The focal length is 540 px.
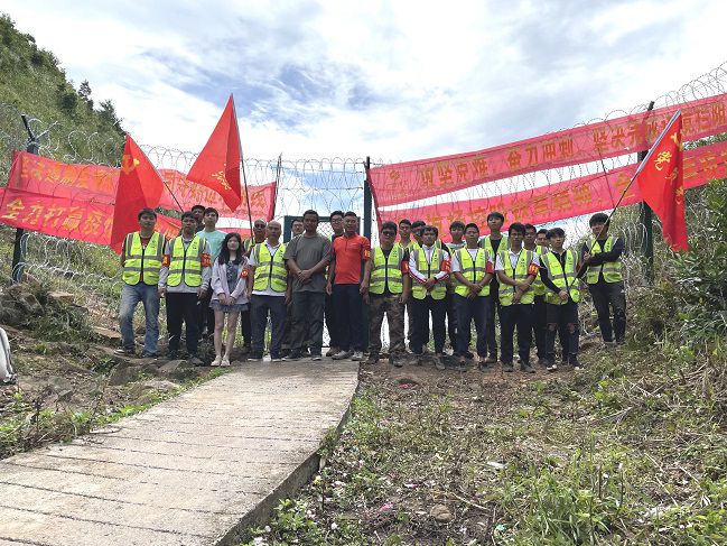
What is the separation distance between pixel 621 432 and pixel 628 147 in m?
4.24

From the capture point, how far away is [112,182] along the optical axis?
6.97 metres

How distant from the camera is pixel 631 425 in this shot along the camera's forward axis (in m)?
3.48

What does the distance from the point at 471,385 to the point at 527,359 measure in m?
0.94

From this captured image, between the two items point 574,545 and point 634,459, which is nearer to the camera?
point 574,545

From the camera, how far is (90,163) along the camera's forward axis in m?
7.26

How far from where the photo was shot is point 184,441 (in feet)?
10.1

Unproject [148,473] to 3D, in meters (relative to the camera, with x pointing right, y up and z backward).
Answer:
(-1.03, -0.96, -2.58)

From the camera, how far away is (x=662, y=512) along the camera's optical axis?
7.13 ft

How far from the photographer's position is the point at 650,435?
10.7ft

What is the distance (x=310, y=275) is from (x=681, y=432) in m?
3.72

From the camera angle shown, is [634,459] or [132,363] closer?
[634,459]

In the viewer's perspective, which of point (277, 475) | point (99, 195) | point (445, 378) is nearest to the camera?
point (277, 475)

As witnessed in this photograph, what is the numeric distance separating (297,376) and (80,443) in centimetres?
222

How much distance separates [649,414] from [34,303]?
6520mm

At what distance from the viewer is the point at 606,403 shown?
397cm

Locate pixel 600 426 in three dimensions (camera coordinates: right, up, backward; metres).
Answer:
(1.59, -1.03, -3.61)

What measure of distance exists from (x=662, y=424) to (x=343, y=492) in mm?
2114

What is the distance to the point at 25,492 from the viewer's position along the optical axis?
7.60ft

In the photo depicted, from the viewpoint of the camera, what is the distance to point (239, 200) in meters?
6.46

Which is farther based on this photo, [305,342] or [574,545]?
[305,342]

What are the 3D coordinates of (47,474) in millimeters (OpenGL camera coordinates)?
(-1487, -949, -2537)

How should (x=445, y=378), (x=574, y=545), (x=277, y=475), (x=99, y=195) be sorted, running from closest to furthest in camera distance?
(x=574, y=545) < (x=277, y=475) < (x=445, y=378) < (x=99, y=195)
